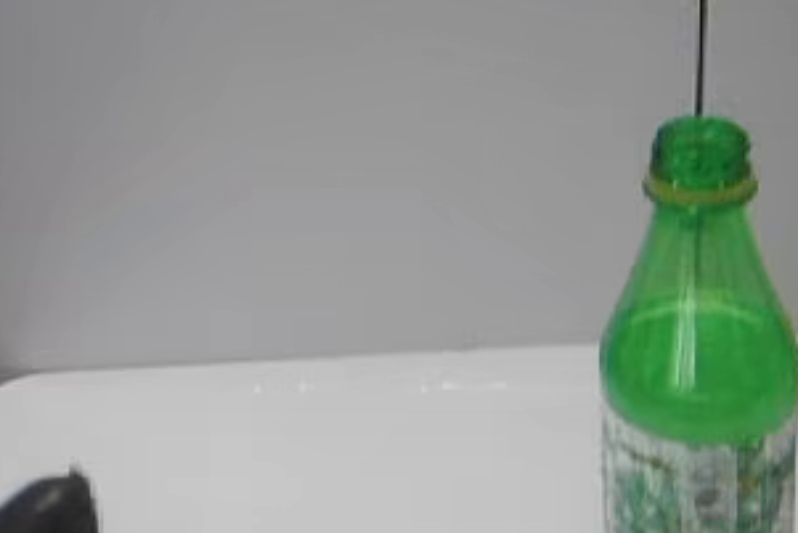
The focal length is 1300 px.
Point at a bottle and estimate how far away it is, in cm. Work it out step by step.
Position in the image: (706, 478)
Endpoints: (603, 461), (794, 461)
Apparent span = 794 - 603 = 191 px
True span ≈ 5.7 cm
Distance from the camera = focal length × true span / apparent span = 1300 × 5.7 / 191 = 38.8 cm
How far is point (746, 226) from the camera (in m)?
0.372
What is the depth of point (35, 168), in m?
0.661
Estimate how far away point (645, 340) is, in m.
0.384
